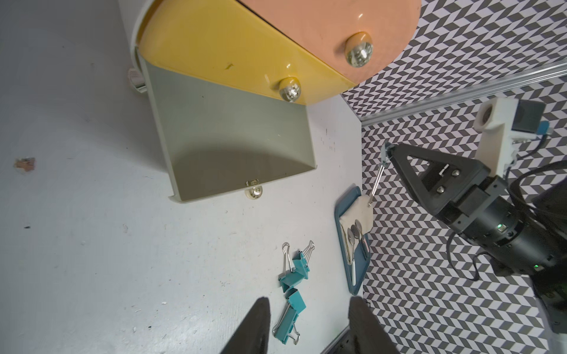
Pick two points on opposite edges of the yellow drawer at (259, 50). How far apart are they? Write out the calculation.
True size: about 16.5 cm
Edges: (148, 20), (338, 72)
Apparent size = sqrt((338 - 148)^2 + (72 - 20)^2) = 197 px
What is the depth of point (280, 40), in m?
0.144
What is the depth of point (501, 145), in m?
0.208
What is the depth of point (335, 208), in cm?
61.1
